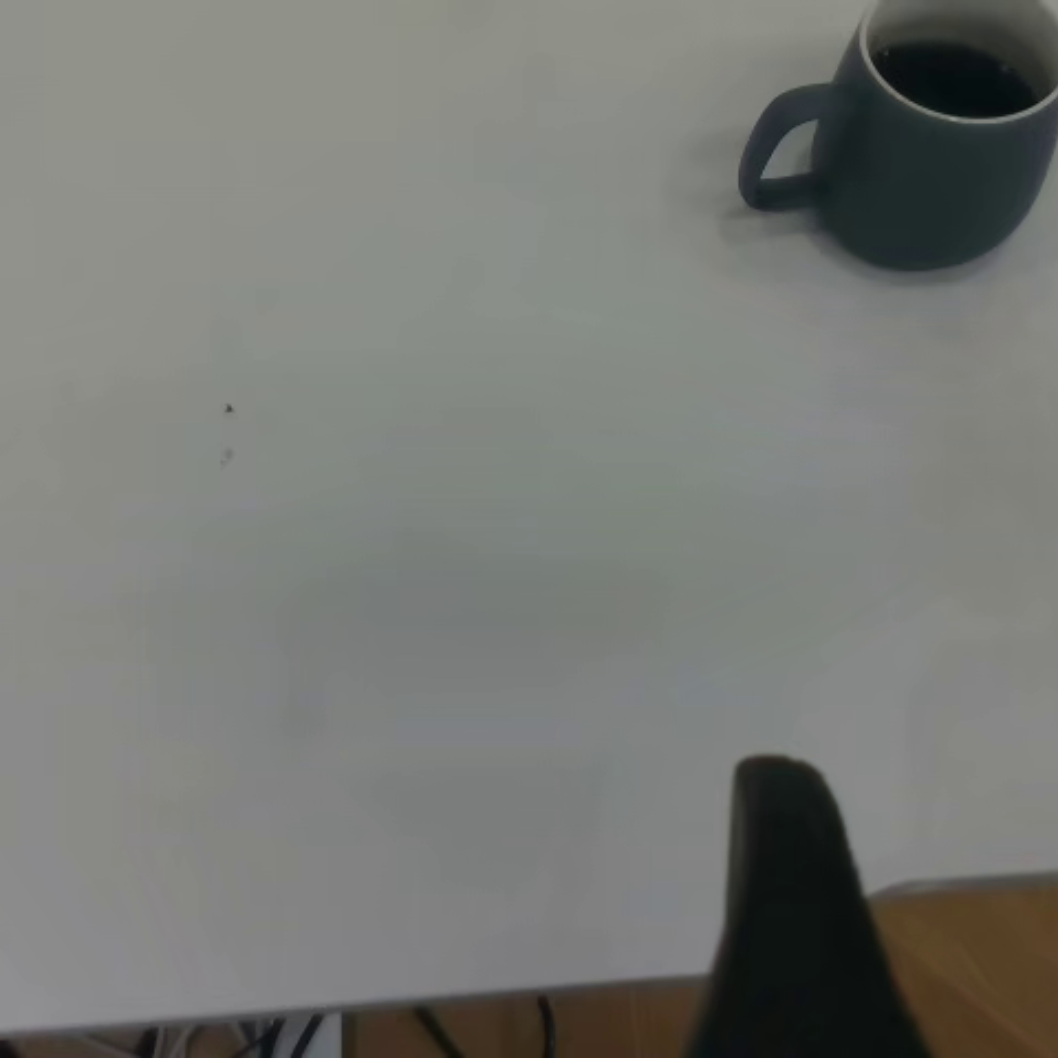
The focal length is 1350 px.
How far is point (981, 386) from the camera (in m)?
0.551
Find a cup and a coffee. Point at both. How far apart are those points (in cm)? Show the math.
Cup: at (946, 181), depth ≈ 51.9 cm
Coffee: at (951, 78), depth ≈ 55.4 cm
Gap in the image plane ≈ 5.3 cm
Depth gap = 55.4 - 51.9 = 3.5 cm
Straight-line distance = √(gap in the image plane² + depth gap²) = √(5.3² + 3.5²) = 6.4 cm
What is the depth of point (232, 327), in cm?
57.0
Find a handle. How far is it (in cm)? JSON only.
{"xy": [805, 104], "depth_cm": 53.5}
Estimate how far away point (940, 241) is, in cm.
55.1
